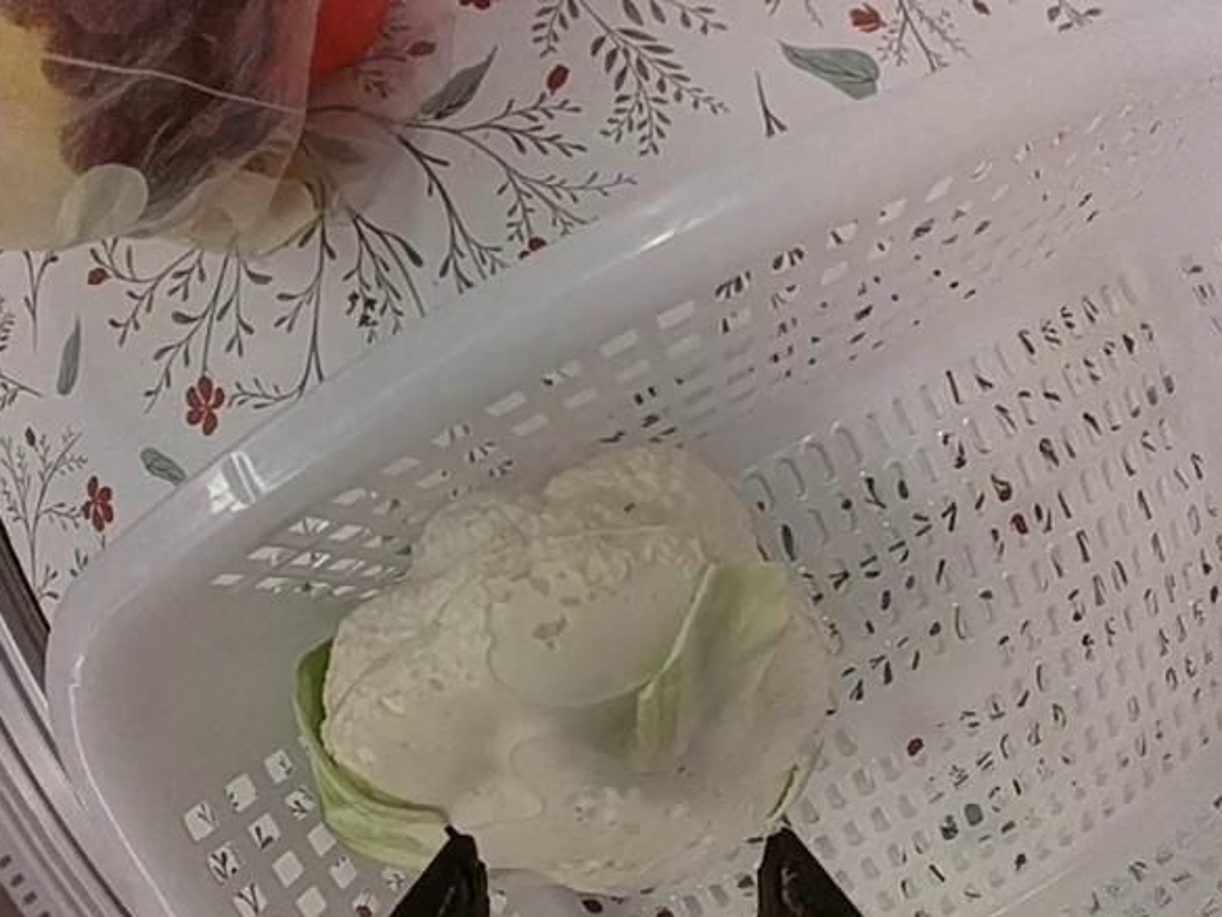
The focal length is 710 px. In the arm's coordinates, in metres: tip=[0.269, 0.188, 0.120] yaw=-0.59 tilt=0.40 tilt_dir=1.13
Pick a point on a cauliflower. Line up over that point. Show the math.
Cauliflower: at (586, 689)
Spot straight below the gripper: (628, 783)
Offset right in the picture ≈ -0.006 m
Offset up in the picture ≈ 0.021 m
Picture right, in the arm's axes = (cos(yaw), sin(yaw)) = (cos(-0.59), sin(-0.59)) = (0.831, -0.556)
Picture up, in the arm's axes = (-sin(yaw), cos(yaw)) = (0.556, 0.831)
Move = offset right · picture right + offset up · picture up = -0.006 · (0.831, -0.556) + 0.021 · (0.556, 0.831) = (0.007, 0.021) m
Goal = tip + move = (0.269, 0.188) + (0.007, 0.021) = (0.276, 0.209) m
Length of the move = √(0.007² + 0.021²) = 0.022 m
Lined up before the move (within 0.02 m)? 0.022 ≥ 0.02, so no
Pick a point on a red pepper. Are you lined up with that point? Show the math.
Red pepper: at (344, 36)
Spot straight below the gripper: (628, 783)
Offset right in the picture ≈ -0.086 m
Offset up in the picture ≈ 0.193 m
Picture right, in the arm's axes = (cos(yaw), sin(yaw)) = (cos(-0.59), sin(-0.59)) = (0.831, -0.556)
Picture up, in the arm's axes = (-sin(yaw), cos(yaw)) = (0.556, 0.831)
Move = offset right · picture right + offset up · picture up = -0.086 · (0.831, -0.556) + 0.193 · (0.556, 0.831) = (0.036, 0.208) m
Goal = tip + move = (0.269, 0.188) + (0.036, 0.208) = (0.305, 0.396) m
Length of the move = √(0.036² + 0.208²) = 0.211 m
Lined up (within 0.02 m)? 0.211 ≥ 0.02, so no
